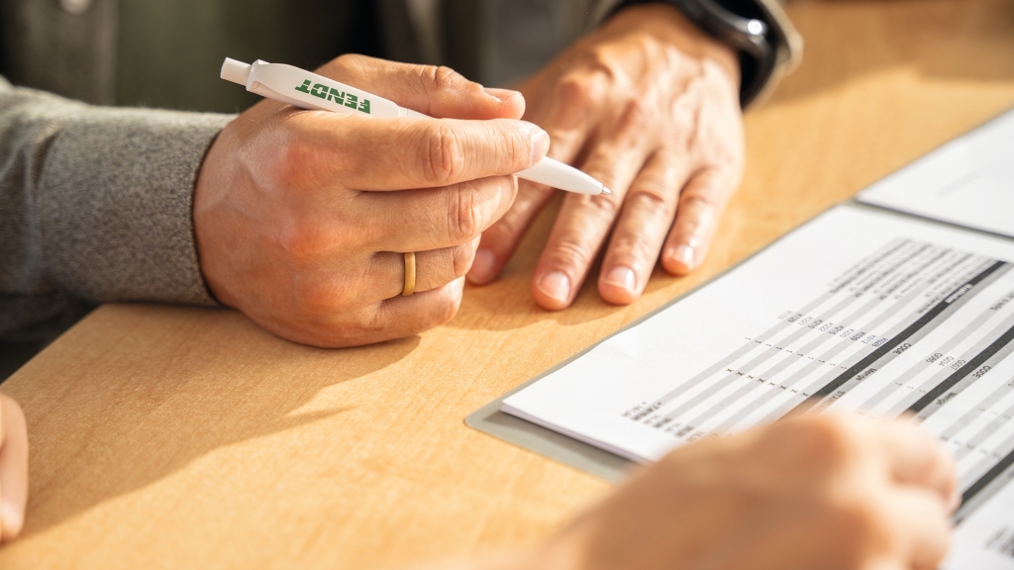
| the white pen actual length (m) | 0.13 |
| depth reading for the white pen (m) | 0.37 |
